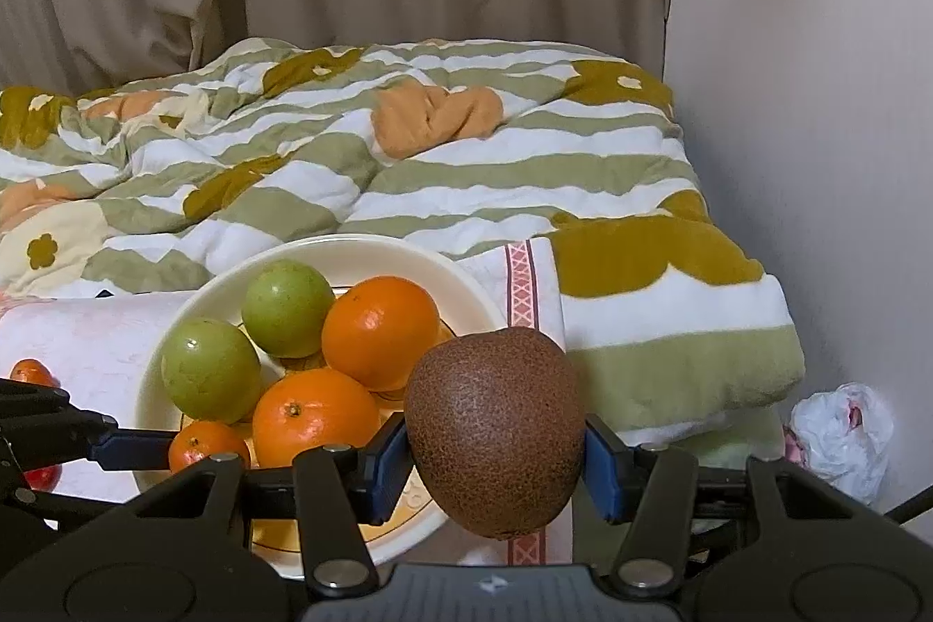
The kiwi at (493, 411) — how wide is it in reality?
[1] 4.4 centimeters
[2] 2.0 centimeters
[1]
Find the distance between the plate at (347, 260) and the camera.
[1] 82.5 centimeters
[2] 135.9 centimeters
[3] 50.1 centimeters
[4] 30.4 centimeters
[4]
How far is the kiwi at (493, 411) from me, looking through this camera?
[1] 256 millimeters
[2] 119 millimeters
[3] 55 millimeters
[2]
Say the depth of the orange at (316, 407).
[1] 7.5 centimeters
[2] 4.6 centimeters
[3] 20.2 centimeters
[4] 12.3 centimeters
[3]
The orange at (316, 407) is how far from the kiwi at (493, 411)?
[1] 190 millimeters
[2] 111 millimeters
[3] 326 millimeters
[2]
